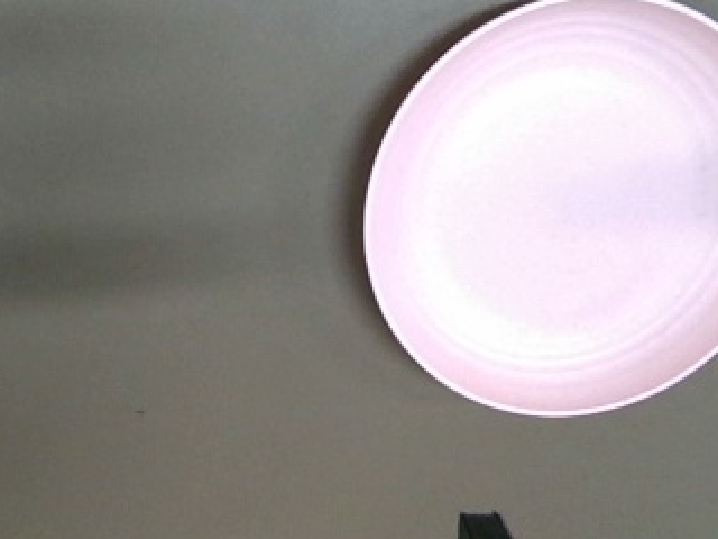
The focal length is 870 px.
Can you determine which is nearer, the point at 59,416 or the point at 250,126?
the point at 250,126

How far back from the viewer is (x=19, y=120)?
1.211 ft

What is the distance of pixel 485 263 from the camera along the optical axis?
42.1cm

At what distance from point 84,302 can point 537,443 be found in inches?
9.51

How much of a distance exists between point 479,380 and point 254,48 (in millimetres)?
190

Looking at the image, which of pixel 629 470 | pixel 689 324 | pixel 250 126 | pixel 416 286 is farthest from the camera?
pixel 629 470

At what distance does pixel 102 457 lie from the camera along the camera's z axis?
431mm

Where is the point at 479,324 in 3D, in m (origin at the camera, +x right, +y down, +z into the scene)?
(0.056, 0.026, 0.429)

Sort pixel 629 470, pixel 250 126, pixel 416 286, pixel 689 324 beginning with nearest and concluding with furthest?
pixel 250 126 < pixel 416 286 < pixel 689 324 < pixel 629 470

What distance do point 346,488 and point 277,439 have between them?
4.7cm

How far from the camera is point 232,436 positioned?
0.44 m

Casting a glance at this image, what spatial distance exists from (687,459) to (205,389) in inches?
10.11

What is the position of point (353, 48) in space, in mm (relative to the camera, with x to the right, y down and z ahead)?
(-3, -98, 383)

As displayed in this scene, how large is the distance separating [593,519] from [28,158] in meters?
0.35

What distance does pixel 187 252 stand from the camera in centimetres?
40.2

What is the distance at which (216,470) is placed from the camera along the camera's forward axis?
444 mm

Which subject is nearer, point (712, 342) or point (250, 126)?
point (250, 126)

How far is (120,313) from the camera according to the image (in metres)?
0.41

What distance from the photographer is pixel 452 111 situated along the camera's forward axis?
0.39 meters

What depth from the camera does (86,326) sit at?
40.7cm

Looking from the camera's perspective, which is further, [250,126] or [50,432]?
[50,432]

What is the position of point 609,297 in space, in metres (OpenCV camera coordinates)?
(0.120, 0.013, 0.438)

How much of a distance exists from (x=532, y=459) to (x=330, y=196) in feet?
0.59
